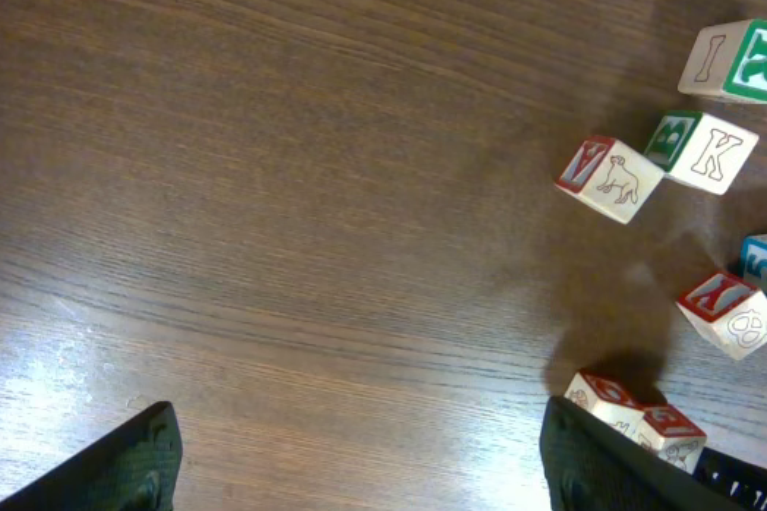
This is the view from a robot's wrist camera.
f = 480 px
Operator: How far is the pale wooden block at pixel [732, 315] from the end of the gripper fingers?
Robot: 242 mm
Operator: How far is the butterfly block at pixel [612, 177] from the end of the gripper fingers?
Robot: 184 mm
